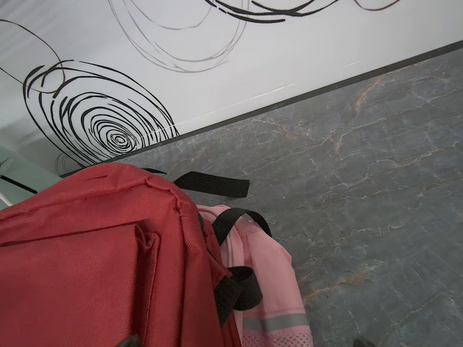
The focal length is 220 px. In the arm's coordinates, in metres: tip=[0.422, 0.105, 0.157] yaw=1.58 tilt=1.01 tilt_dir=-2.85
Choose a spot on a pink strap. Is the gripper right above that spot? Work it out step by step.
Pink strap: at (271, 305)
Where the gripper would land: (303, 321)
Gap right in the image ~ -0.026 m
Gap up in the image ~ 0.011 m
Image right, in the arm's axes = (cos(yaw), sin(yaw)) = (cos(1.58), sin(1.58)) = (-0.009, 1.000)
Image up, in the arm's axes = (-sin(yaw), cos(yaw)) = (-1.000, -0.009)
Move = gap right * image right + gap up * image up = -0.026 * (-0.009, 1.000) + 0.011 * (-1.000, -0.009) = (-0.011, -0.026) m
Goal = tip + move = (0.422, 0.105) + (-0.011, -0.026) = (0.411, 0.079) m
Distance to move = sqrt((-0.011)**2 + (-0.026)**2) = 0.028 m
Lined up (within 0.02 m)? 0.028 >= 0.02, so no
